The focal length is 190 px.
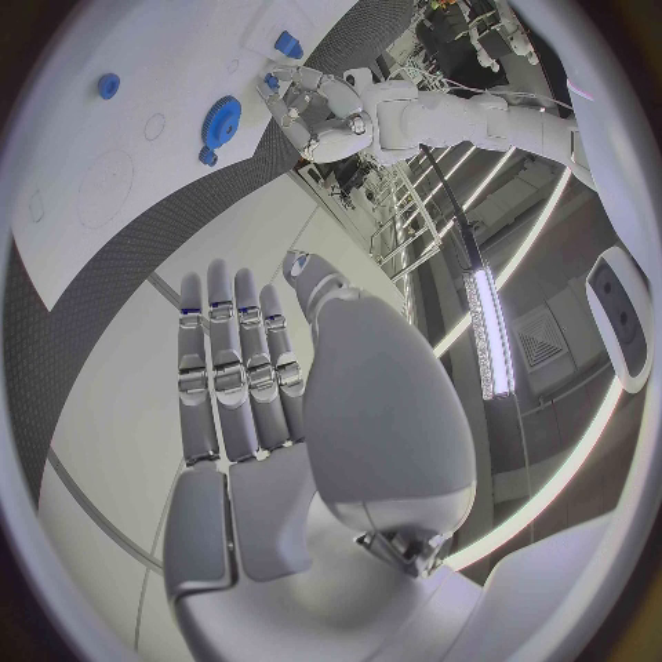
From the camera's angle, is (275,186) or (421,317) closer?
(275,186)

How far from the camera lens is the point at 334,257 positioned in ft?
3.790

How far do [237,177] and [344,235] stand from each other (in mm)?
928

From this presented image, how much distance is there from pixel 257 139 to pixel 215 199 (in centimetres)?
12.2

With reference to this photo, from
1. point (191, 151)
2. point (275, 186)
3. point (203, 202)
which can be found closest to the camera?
point (191, 151)

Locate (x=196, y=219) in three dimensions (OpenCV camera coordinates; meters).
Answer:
(-0.242, -0.166, 0.276)

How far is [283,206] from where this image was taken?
3.305ft

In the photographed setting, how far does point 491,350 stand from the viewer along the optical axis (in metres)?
0.458

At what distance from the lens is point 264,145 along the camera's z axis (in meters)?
0.301

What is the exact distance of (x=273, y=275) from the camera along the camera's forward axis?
103.9cm

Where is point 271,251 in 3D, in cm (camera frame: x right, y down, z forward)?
(-31.6, -36.6, 102.1)

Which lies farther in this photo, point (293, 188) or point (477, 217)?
point (477, 217)

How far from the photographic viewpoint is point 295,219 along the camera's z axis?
1.058 m

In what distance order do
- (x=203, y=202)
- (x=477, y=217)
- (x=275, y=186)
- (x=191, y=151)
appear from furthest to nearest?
(x=477, y=217)
(x=275, y=186)
(x=203, y=202)
(x=191, y=151)

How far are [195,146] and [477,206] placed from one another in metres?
3.222

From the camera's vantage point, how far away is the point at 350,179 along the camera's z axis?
151.5cm

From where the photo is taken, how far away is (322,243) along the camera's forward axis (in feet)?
3.702

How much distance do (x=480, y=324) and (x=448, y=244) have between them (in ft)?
8.254

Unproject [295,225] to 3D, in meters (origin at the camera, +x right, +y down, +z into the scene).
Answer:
(-0.181, -0.514, 1.065)

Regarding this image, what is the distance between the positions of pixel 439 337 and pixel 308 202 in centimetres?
212.1

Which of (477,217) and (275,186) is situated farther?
(477,217)

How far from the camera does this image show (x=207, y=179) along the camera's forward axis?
226mm

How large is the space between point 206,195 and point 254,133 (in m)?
0.121
